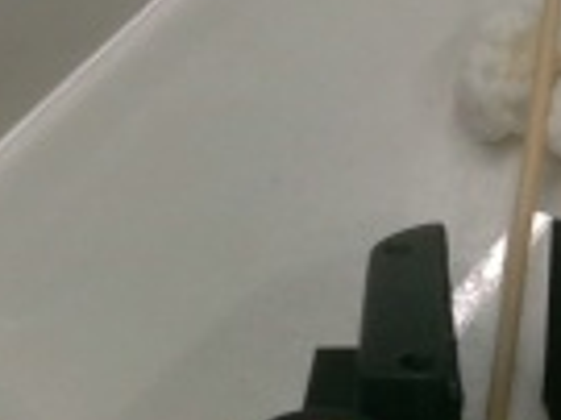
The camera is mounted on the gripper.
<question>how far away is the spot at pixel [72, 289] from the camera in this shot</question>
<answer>~12.6 centimetres</answer>
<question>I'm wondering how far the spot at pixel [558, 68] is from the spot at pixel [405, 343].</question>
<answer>~5.9 centimetres</answer>
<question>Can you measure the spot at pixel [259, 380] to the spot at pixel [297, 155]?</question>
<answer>~3.3 centimetres</answer>
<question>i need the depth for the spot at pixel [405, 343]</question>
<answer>~7.6 centimetres</answer>
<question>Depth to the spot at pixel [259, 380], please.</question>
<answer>~11.7 centimetres</answer>
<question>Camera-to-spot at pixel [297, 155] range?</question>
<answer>~13.1 centimetres</answer>
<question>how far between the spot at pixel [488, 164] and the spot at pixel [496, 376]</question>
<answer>~3.1 centimetres</answer>
